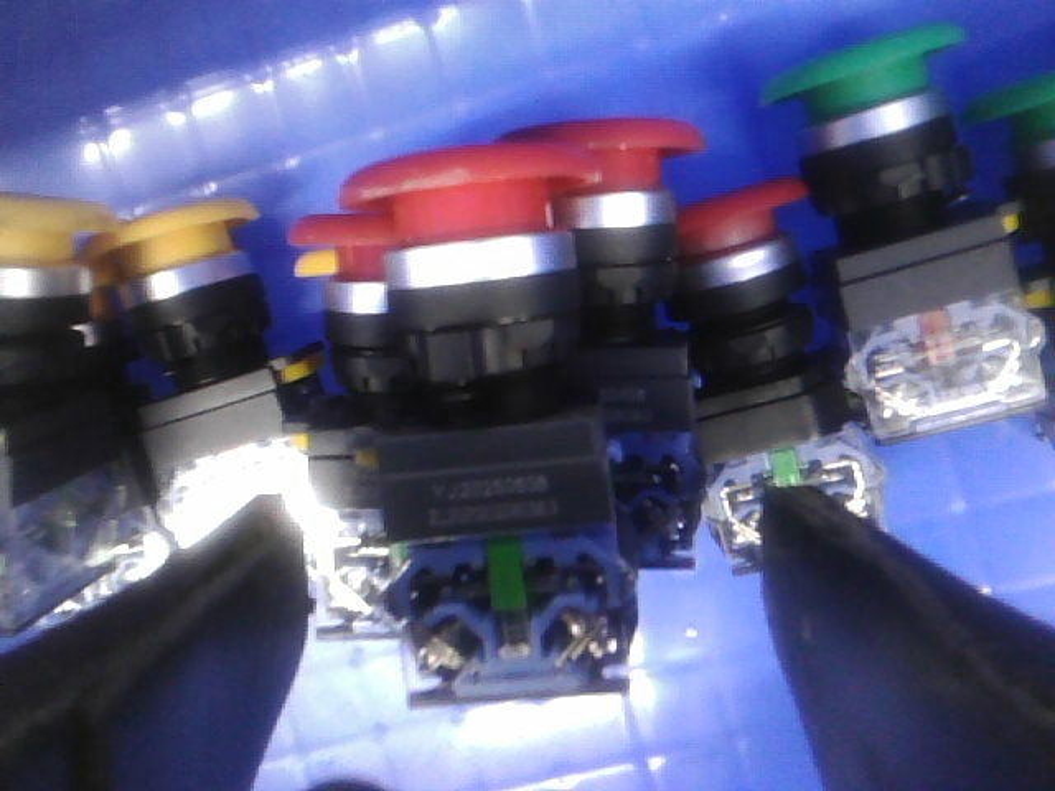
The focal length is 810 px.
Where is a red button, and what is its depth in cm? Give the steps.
Position in the image: (467, 190)
Edges: (344, 206), (598, 178)
Size in pixels = √((598 − 344)² + (206 − 178)²) = 256 px
Physical size ≈ 3.5 cm
Distance = focal length × physical size ÷ size in pixels = 810 × 3.5 ÷ 256 = 11.1 cm
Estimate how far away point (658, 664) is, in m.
0.196
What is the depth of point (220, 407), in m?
0.171
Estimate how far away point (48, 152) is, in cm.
19.7
